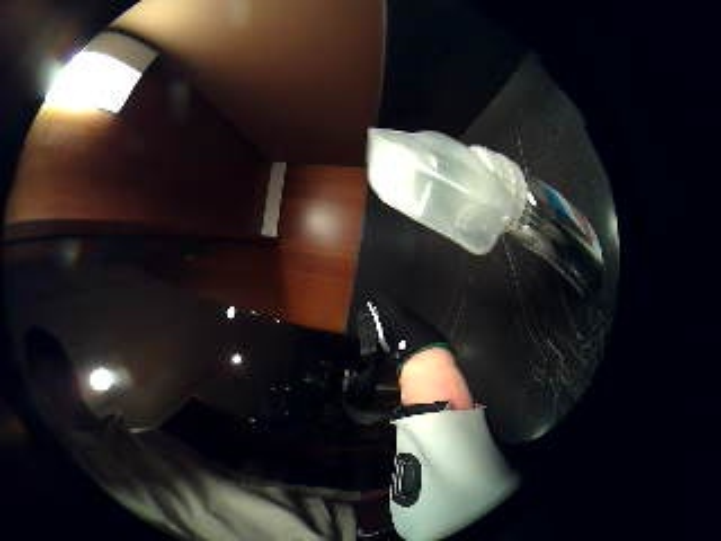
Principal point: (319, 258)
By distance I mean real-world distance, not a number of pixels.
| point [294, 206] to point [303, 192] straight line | 5.5 centimetres. |
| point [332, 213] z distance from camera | 54.7 centimetres. |
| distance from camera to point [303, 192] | 55.3 centimetres. |
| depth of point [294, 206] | 55.3 centimetres. |
